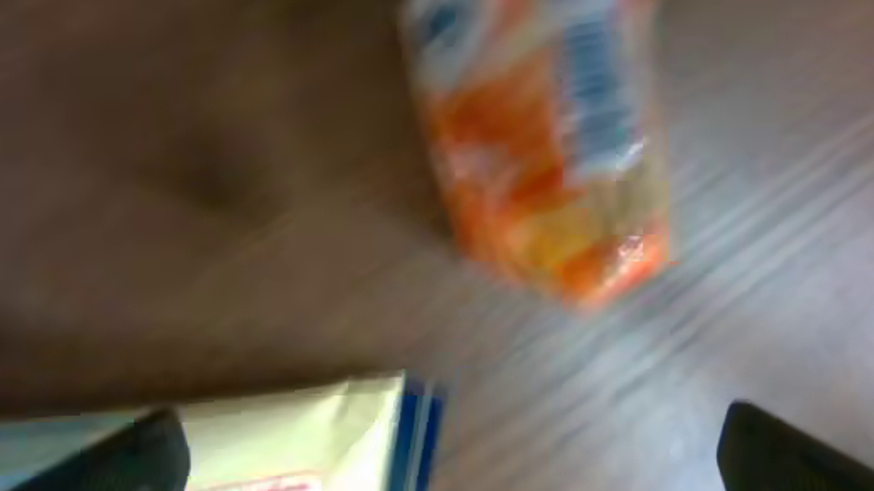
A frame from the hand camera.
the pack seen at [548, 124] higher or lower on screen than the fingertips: higher
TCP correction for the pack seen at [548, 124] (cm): right by 1.9, up by 4.6
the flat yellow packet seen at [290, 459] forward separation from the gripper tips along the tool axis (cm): 2.1
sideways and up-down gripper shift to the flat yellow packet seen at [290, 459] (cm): left by 3.8, down by 3.0
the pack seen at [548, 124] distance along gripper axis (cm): 3.4
